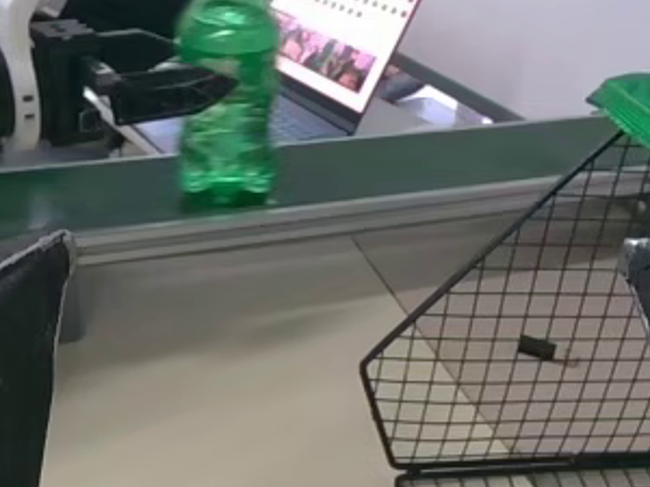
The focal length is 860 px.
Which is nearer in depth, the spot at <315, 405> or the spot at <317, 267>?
spot at <315, 405>
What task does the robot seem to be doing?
Possibly picking up or moving a bottle
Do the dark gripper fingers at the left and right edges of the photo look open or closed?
They look open, with a wide gap between them.
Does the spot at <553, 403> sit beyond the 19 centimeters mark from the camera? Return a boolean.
True
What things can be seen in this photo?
Green bottle, laptop, black wire mesh, robot arm, gripper fingers, table, small black object, green ridged object
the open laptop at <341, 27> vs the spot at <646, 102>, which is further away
open laptop at <341, 27>
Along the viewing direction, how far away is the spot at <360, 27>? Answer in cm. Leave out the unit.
110.5
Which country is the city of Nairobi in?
Nairobi is in Kenya.
